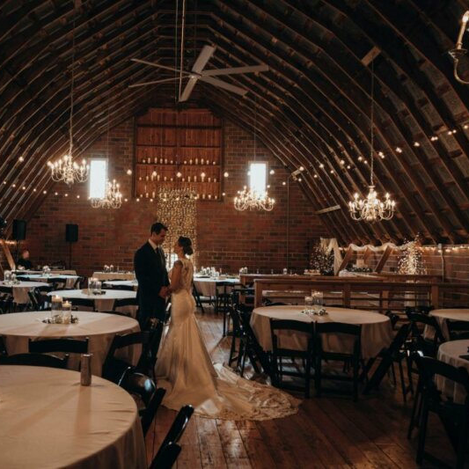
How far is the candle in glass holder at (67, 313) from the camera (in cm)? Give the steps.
Edge pixels: (66, 300), (66, 324)
True size: about 20.7 cm
Size in the image = 324 - 300 = 24 px
Focal length: about 520 px
Depth = focal length * true size / size in the image = 520 * 20.7 / 24 = 448.5 cm
